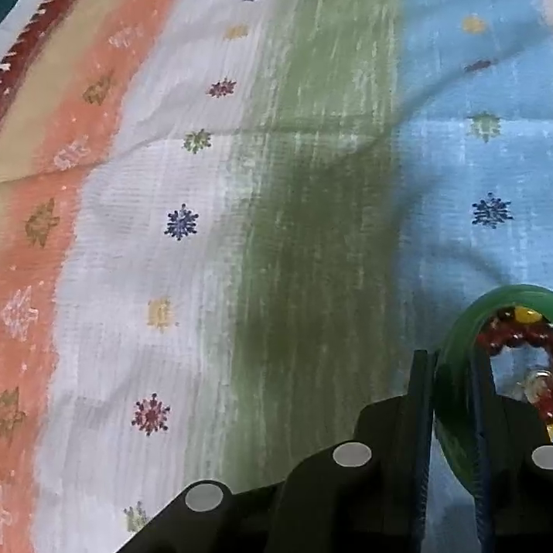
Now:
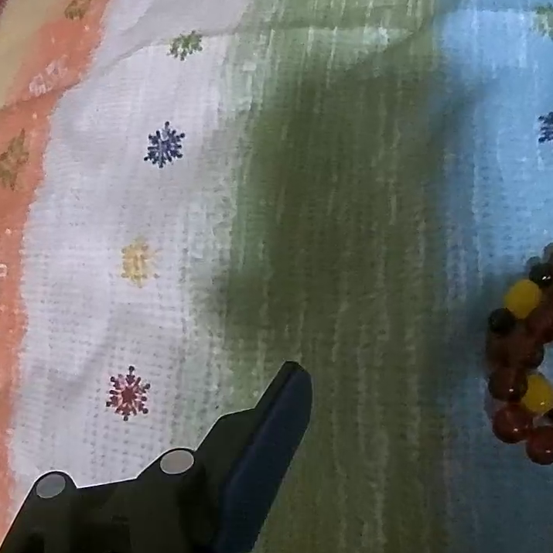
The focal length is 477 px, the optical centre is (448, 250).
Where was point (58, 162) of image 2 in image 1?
[87, 229]
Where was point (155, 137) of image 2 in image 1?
[174, 215]
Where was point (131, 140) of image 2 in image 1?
[152, 216]
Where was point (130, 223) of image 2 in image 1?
[154, 283]
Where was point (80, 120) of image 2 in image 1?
[105, 195]
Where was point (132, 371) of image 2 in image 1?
[155, 397]
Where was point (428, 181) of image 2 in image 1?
[387, 256]
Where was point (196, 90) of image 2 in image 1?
[206, 180]
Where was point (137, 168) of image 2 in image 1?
[158, 240]
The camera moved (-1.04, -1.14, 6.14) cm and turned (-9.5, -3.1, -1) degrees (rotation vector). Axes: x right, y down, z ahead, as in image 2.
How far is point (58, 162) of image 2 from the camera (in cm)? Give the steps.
Match in image 1: (87, 229)
Lens distortion: too large to triangulate
Depth: about 19.1 cm
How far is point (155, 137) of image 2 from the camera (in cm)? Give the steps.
Match in image 1: (174, 215)
Lens distortion: too large to triangulate
Depth: about 19.4 cm
